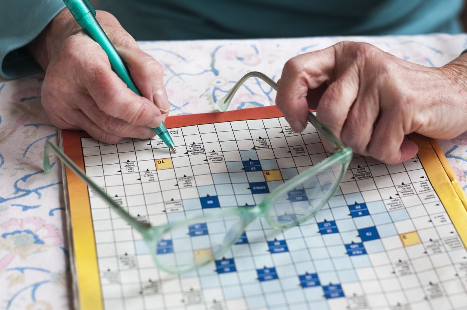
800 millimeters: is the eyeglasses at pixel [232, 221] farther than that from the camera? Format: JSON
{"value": false}
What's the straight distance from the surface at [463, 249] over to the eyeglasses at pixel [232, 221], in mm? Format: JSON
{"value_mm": 143}
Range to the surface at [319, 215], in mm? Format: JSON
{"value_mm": 415}
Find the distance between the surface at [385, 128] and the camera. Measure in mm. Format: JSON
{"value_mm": 415}
